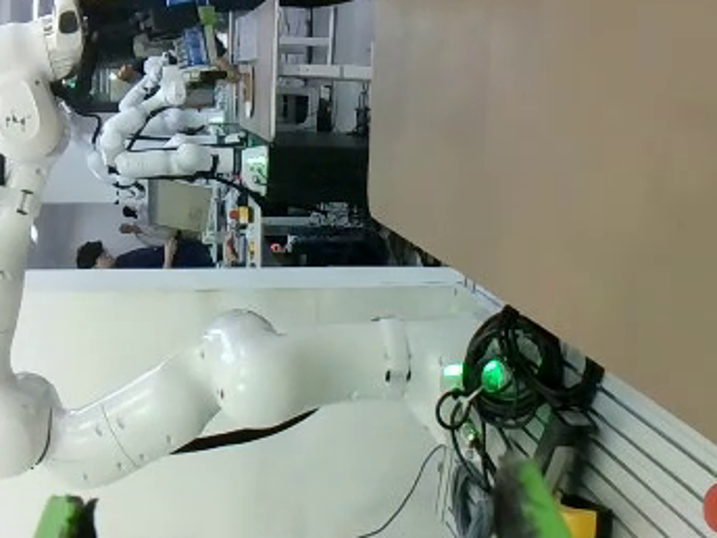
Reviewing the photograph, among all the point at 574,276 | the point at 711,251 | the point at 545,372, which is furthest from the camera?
the point at 545,372

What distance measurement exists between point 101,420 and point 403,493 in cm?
136.8

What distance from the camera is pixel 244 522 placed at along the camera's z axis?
1.999 metres

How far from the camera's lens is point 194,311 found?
189.9 centimetres

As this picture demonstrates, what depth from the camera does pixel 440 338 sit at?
3.338ft

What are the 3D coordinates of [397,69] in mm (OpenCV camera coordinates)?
(55, -276, 1021)

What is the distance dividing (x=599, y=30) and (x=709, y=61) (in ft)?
0.444

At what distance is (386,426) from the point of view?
2026 mm

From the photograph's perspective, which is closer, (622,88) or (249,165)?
(622,88)

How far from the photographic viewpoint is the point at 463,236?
82.8cm

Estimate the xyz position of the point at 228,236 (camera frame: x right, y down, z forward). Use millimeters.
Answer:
(-608, -152, 3482)

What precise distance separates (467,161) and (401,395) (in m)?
0.357

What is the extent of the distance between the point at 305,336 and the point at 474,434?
258 mm

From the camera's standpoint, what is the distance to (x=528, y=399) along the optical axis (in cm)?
89.8

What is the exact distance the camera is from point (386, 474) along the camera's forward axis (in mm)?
2078

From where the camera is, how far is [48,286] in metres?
1.797

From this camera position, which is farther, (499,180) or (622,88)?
(499,180)

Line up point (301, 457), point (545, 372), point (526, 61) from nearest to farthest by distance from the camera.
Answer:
1. point (526, 61)
2. point (545, 372)
3. point (301, 457)

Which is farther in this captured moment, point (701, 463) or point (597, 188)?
point (701, 463)

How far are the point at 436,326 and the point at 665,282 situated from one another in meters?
0.556

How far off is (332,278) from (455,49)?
1263 mm

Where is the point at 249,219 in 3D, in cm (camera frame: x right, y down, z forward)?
(-45.7, -20.6, 312.5)

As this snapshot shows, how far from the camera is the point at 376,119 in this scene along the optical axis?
1118 mm
